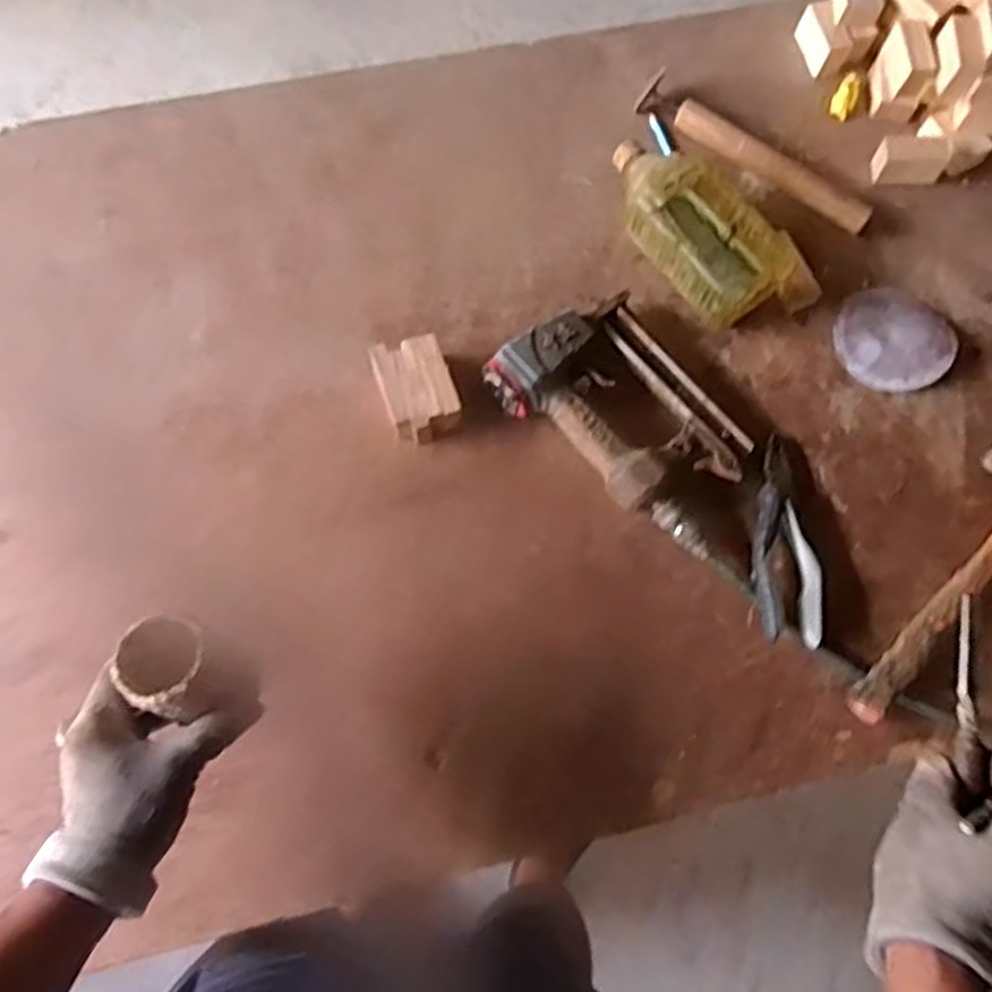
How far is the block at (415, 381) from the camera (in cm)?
75.9
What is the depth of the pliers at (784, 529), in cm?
72.9
